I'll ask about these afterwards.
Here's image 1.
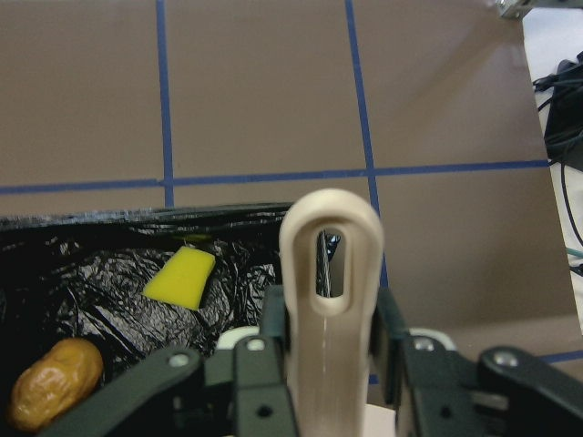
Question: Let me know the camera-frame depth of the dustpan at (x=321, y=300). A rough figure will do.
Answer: 14 centimetres.

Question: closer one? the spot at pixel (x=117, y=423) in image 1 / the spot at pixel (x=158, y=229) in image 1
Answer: It looks like the spot at pixel (x=117, y=423) in image 1 is nearer.

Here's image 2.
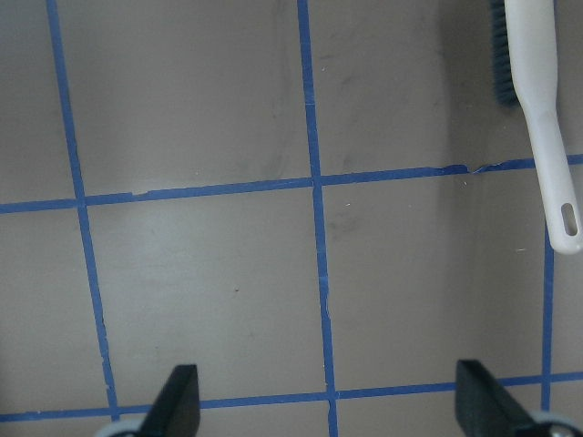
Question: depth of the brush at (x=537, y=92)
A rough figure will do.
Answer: Estimated at 36 centimetres.

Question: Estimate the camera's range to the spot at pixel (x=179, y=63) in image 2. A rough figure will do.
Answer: Its depth is about 41 centimetres.

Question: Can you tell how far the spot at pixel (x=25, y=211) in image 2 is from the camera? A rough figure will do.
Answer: It's 44 centimetres away.

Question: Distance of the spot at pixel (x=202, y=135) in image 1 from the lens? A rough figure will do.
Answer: Maybe 50 centimetres.

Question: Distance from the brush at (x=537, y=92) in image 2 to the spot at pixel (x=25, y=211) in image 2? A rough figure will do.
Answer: Estimated: 51 centimetres.

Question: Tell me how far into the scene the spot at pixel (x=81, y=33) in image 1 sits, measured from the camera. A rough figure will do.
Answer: 51 centimetres or so.

